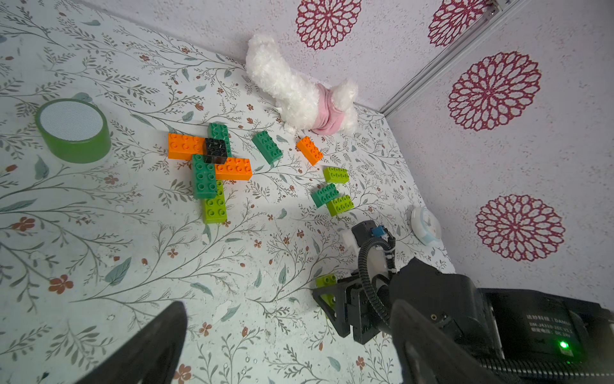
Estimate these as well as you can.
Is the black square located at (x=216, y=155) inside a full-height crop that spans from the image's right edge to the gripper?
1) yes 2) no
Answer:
2)
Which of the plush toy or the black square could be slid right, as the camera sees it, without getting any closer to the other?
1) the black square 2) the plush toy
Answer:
2)
